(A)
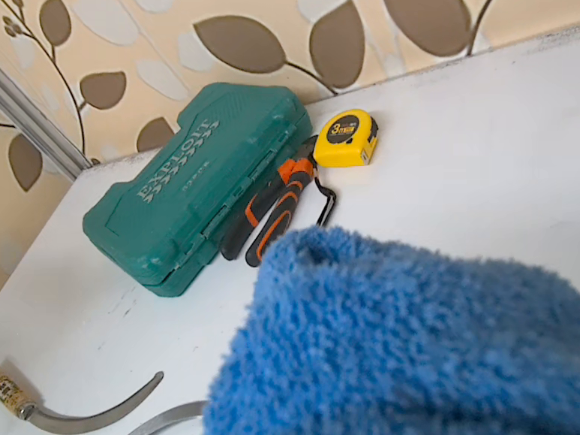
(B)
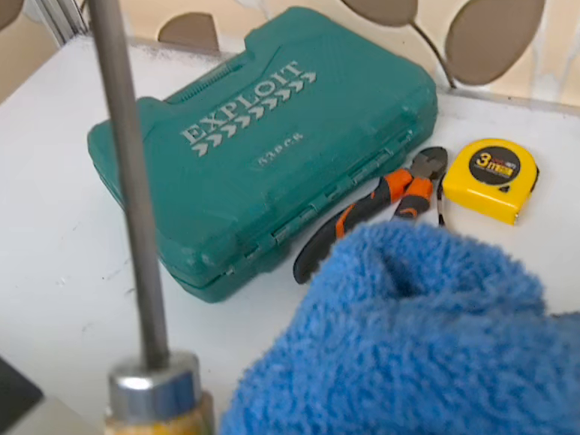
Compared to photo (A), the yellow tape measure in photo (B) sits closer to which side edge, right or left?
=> right
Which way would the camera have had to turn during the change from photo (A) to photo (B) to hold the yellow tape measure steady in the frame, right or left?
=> right
